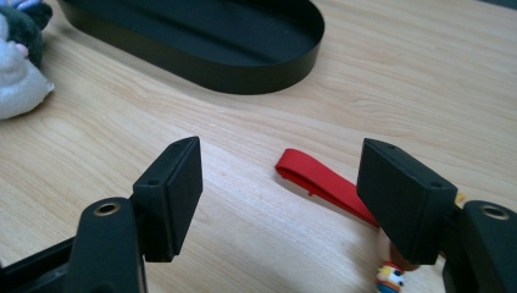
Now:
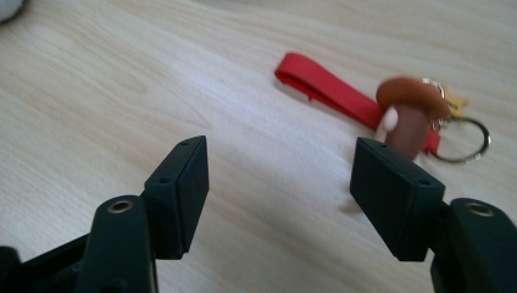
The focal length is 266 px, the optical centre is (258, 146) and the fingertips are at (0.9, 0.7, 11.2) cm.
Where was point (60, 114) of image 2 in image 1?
[56, 205]
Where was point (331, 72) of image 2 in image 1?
[329, 168]
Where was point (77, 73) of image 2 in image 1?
[81, 164]
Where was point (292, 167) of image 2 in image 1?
[294, 268]
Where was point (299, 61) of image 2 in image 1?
[297, 157]
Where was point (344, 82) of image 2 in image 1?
[342, 177]
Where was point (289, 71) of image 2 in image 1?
[288, 166]
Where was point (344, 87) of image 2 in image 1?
[342, 182]
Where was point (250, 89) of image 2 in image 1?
[251, 183]
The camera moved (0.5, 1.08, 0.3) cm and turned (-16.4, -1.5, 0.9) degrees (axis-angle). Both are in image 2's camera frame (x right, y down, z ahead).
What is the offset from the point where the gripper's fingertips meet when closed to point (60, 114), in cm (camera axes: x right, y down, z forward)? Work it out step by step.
Match in image 1: (56, 205)
Lens distortion: small, but the point shifts too little to triangulate reliably
Estimated depth ~ 16.1 cm
Right of the camera = (x - centre x) * depth / focal length = (60 - 258) * 16.1 / 266 = -12.0 cm
Down from the camera = (y - centre y) * depth / focal length = (114 - 146) * 16.1 / 266 = -1.9 cm
From the fingertips = (right, down, depth) - fingertips = (-12.0, -1.9, 16.1) - (0.9, 0.7, 11.2) = (-12.9, -2.6, 4.9) cm
Would closing now pinch that exact spot? no
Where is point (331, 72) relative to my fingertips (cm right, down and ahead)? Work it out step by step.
Match in image 1: (329, 168)
Lens distortion: small
Corrected for the turn = (329, 168) rotated by (16.4, 1.5, -0.9) degrees = (338, 90)
Parallax in y = 90 - 72 = 18 px
Pixels from centre = 90 - 146 = -56 px
Depth = (focal length * move down - pixels from centre * move ahead) / parallax = (266 * 1.08 - (-56) * 0.3) / 18 = (287.28 - (-16.8)) / 18 = 304.08 / 18 = 16.9 cm
Right of the camera = (x - centre x) * depth / focal length = (331 - 258) * 16.9 / 266 = 4.6 cm
Down from the camera = (y - centre y) * depth / focal length = (72 - 146) * 16.9 / 266 = -4.7 cm
From the fingertips = (right, down, depth) - fingertips = (4.6, -4.7, 16.9) - (0.9, 0.7, 11.2) = (3.7, -5.4, 5.7) cm
Would closing now pinch that exact spot? no
